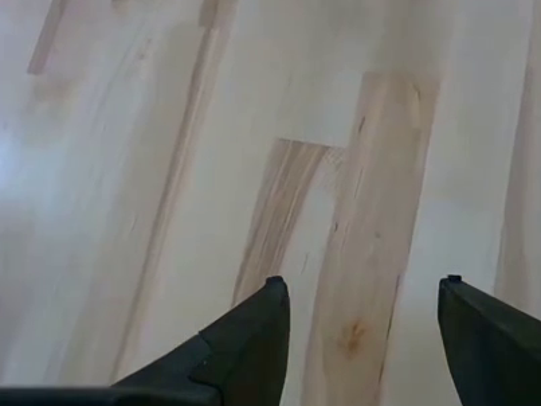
Prompt: How far off is the spot at pixel (78, 38) from whoever took this picture in meters?
Response: 0.306 m

Prompt: Can you tell how far the spot at pixel (176, 273) is from the camera in meters?
Response: 0.250 m

Prompt: In this photo, does the spot at pixel (98, 194) lie less than 0.7 m from the point the shot was taken from?
Response: yes

Prompt: Who's farther from the camera here, the spot at pixel (528, 284) or the spot at pixel (466, 65)?
Response: the spot at pixel (466, 65)

